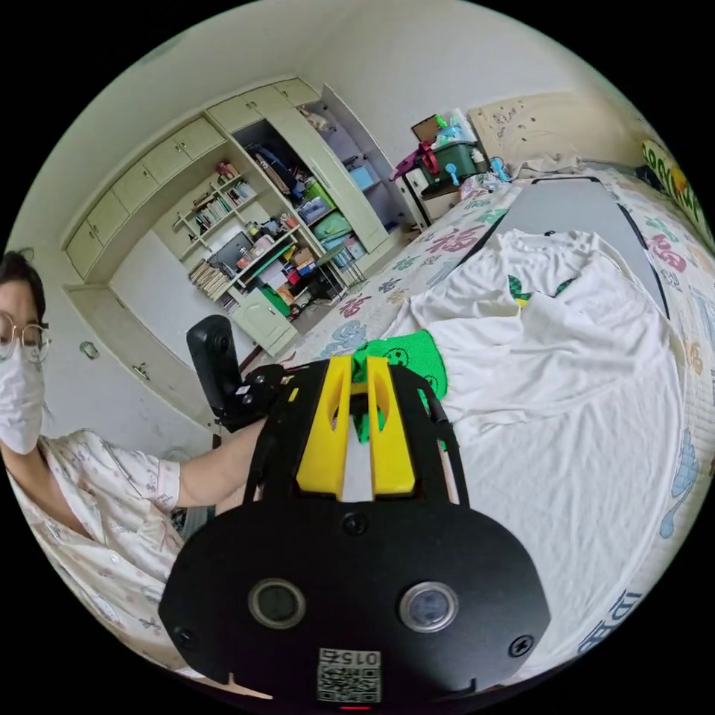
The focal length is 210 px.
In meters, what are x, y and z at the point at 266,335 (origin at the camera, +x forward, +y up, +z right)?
(3.009, 0.444, -1.350)

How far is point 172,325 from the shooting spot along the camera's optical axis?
2.758 metres

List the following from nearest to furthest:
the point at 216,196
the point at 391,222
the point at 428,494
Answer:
the point at 428,494 < the point at 216,196 < the point at 391,222

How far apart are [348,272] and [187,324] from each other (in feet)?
9.422

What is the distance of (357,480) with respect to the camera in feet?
1.074

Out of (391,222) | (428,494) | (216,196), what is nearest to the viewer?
(428,494)

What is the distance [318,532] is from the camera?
0.141 ft

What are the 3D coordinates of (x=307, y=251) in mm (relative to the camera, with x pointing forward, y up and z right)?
(2919, 1732, -742)

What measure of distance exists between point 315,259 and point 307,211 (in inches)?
30.78

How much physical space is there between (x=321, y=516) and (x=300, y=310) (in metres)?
3.827

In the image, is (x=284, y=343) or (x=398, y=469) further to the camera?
(x=284, y=343)

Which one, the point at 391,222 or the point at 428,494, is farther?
the point at 391,222

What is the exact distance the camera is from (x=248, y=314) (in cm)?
277.0

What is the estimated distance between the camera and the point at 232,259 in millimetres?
2675

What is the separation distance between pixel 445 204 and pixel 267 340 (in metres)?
3.011

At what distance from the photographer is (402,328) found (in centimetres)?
54.6

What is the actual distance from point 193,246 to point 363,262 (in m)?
2.913

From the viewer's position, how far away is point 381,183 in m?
2.956

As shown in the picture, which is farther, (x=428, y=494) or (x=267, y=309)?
(x=267, y=309)

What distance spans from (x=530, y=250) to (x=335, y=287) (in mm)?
2896

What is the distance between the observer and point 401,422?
80 millimetres

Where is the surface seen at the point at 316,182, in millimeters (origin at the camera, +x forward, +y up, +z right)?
(2494, 2772, -594)

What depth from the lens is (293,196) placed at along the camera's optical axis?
8.350 ft
